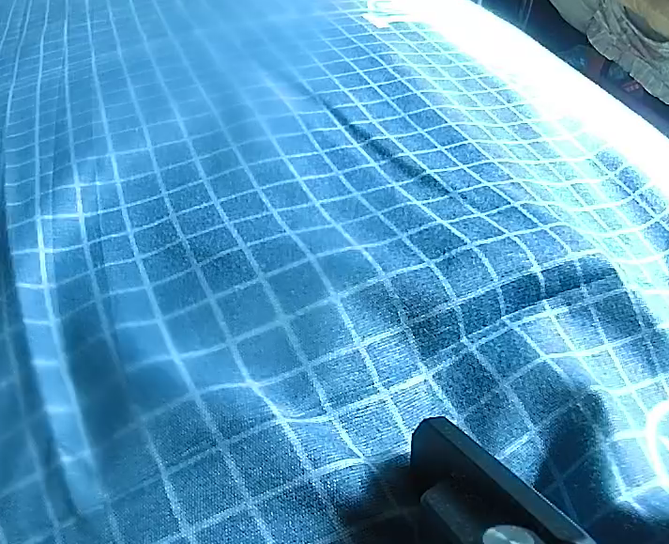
is the point at x=616, y=259 further away than 10 cm from cam
Answer:
Yes
Can you measure the point at x=325, y=474 to the point at x=53, y=532? Use centimetres. Just the number.
Answer:
6.7
distance from camera to the point at x=325, y=474? Use centimetres. Just the number.
Answer:
12.7
From where the camera is, is the point at x=53, y=532 the more distant one compared to the point at x=589, y=299?
Answer:
No
What depth does the camera see the point at x=361, y=167 at? Use centimetres. Just the number.
Answer:
22.1
Tell me the distance from the camera to the point at x=554, y=349. Use centimetres. Just the number.
Answer:
15.7
Calculate the distance from the point at x=589, y=299 to the point at x=554, y=349. Use centimetres. Just the number.
Answer:
2.9
Checking: how far is the point at x=257, y=127 from my camera right now? Use centimetres. Just the number.
Answer:
23.8
